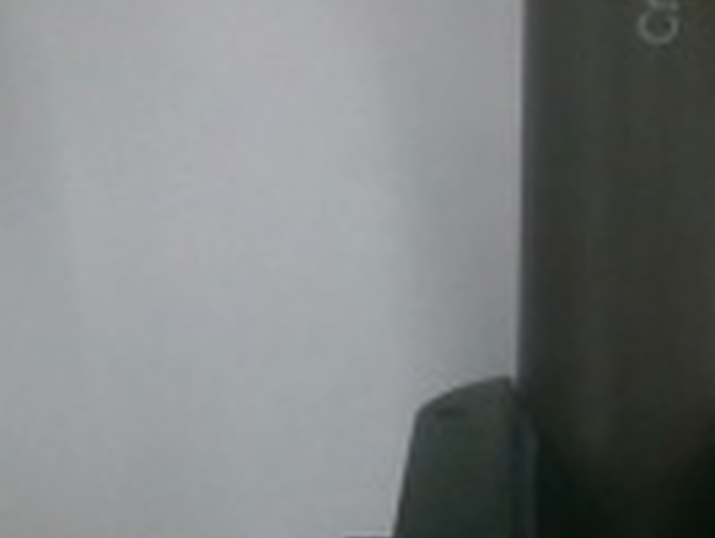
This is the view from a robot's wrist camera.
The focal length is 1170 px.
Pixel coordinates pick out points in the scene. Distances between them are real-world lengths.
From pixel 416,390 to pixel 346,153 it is 4.9 centimetres.
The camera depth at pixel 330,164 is 21.7 centimetres.
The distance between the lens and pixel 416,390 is 19.2 centimetres.
